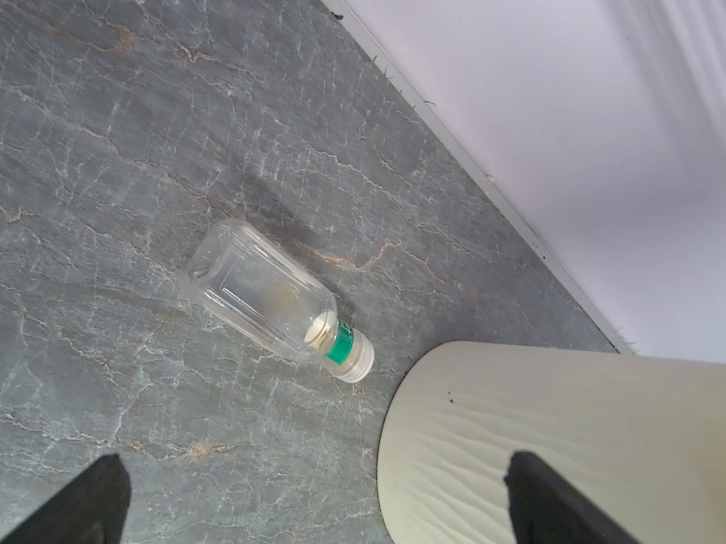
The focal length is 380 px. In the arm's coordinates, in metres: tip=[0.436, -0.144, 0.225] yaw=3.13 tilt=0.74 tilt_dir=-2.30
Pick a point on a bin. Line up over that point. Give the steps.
Bin: pixel (583, 426)
Going straight down, the gripper lands at: (152, 357)
Error right in the image ~ 0.224 m
Error up in the image ~ -0.037 m
Image right, in the arm's axes = (cos(yaw), sin(yaw)) = (cos(3.13), sin(3.13)) = (-1.000, 0.012)
Image up, in the arm's axes = (-sin(yaw), cos(yaw)) = (-0.012, -1.000)
Move = error right * image right + error up * image up = 0.224 * (-1.000, 0.012) + (-0.037) * (-0.012, -1.000) = (-0.224, 0.040) m
Goal = tip + move = (0.436, -0.144) + (-0.224, 0.040) = (0.212, -0.104) m
Length of the move = sqrt((-0.224)**2 + 0.040**2) = 0.228 m
Already lined up (within 0.02 m)? 0.228 >= 0.02, so no
